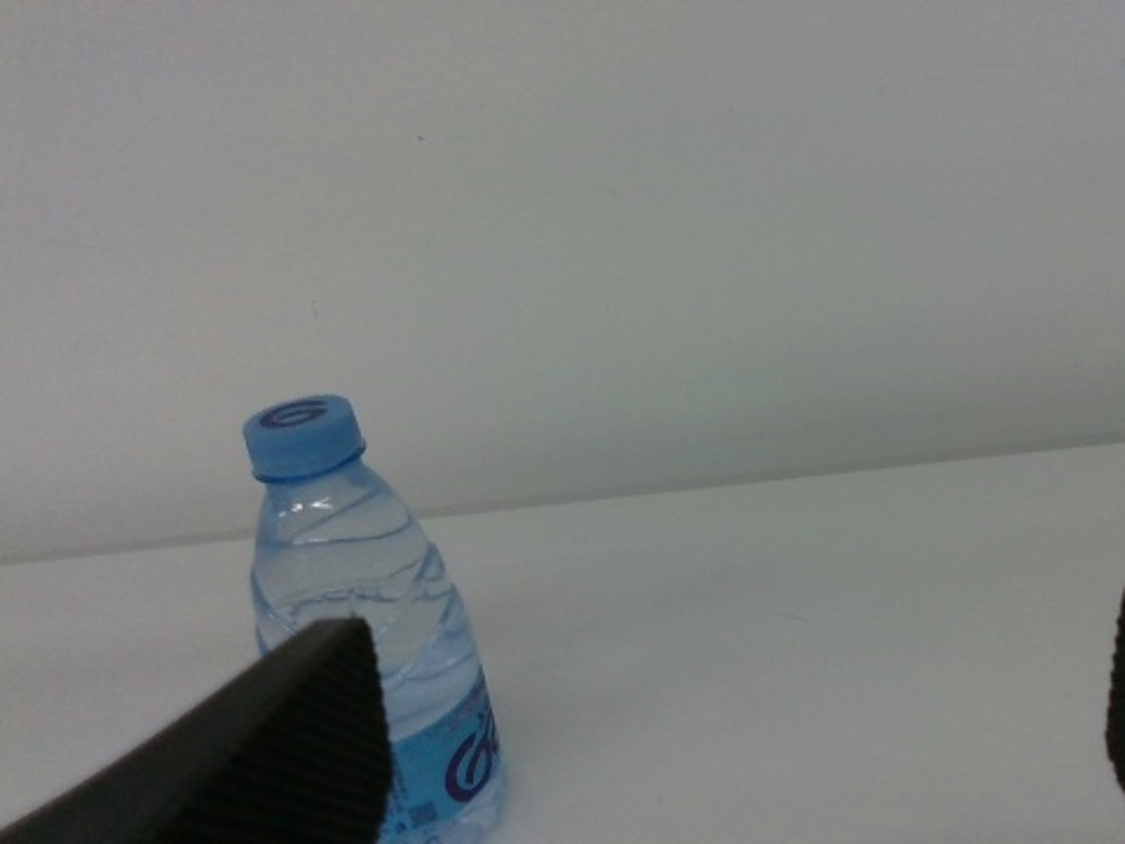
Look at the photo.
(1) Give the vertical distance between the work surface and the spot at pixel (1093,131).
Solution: About 170 millimeters.
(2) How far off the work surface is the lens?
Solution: About 272 millimeters.
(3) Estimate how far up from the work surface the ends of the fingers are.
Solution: About 196 millimeters.
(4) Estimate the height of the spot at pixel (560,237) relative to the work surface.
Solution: About 143 millimeters.
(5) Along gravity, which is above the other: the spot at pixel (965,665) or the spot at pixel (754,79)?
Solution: The spot at pixel (754,79).
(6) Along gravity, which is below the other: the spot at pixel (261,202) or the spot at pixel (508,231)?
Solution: The spot at pixel (508,231).
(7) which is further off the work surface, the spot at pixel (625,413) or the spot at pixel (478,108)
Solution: The spot at pixel (478,108).
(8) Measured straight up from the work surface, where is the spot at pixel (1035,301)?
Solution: About 72 millimeters.
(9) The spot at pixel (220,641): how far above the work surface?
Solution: About 0 millimeters.
